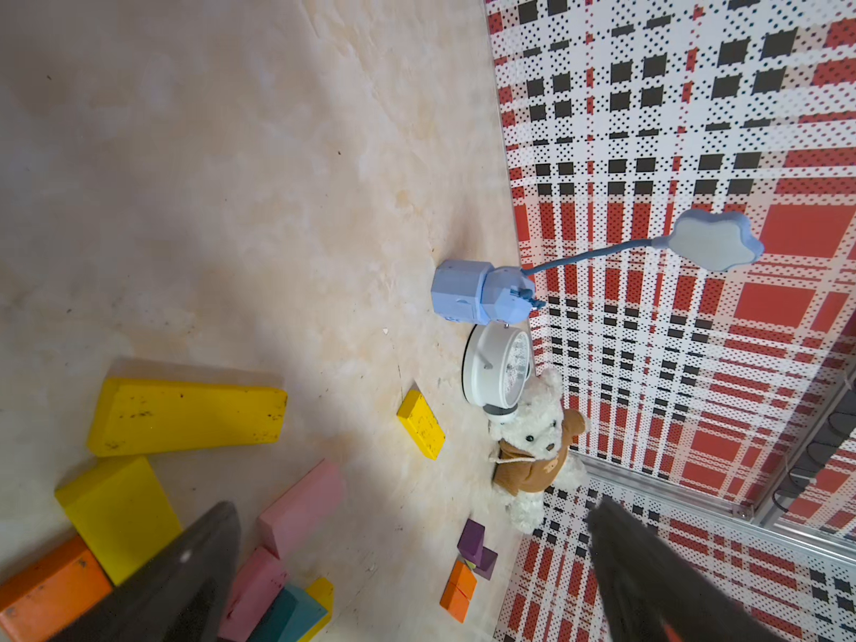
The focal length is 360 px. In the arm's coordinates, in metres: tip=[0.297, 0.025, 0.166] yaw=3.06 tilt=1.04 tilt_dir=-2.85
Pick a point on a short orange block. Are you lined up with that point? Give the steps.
Short orange block: at (39, 603)
Going straight down, the gripper lands at: (167, 410)
Error right in the image: about -0.047 m
Error up in the image: about -0.059 m
Image right, in the arm's axes = (cos(yaw), sin(yaw)) = (cos(3.06), sin(3.06)) = (-0.997, 0.082)
Image up, in the arm's axes = (-sin(yaw), cos(yaw)) = (-0.082, -0.997)
Move = error right * image right + error up * image up = -0.047 * (-0.997, 0.082) + (-0.059) * (-0.082, -0.997) = (0.052, 0.055) m
Target = tip + move = (0.297, 0.025) + (0.052, 0.055) = (0.349, 0.080) m
Distance to move = sqrt(0.052^2 + 0.055^2) = 0.076 m
Lined up (within 0.02 m)? 0.076 >= 0.02, so no
